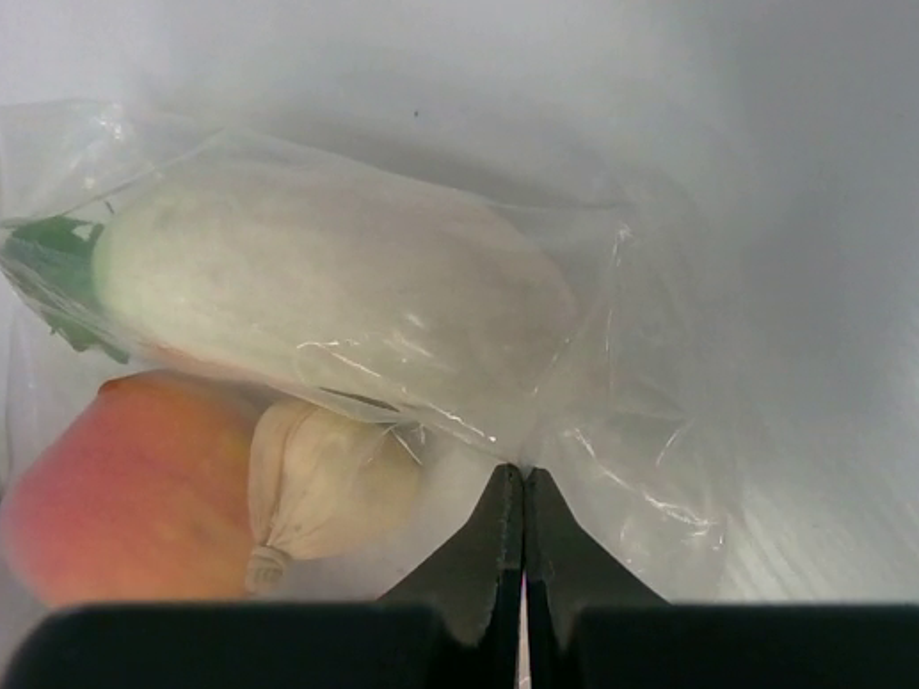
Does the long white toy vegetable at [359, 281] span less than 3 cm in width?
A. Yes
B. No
B
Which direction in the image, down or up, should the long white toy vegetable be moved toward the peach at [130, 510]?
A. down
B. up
A
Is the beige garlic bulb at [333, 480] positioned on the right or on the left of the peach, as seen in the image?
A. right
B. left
A
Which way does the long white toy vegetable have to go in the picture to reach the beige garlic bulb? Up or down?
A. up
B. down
B
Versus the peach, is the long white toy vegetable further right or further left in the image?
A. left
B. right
B
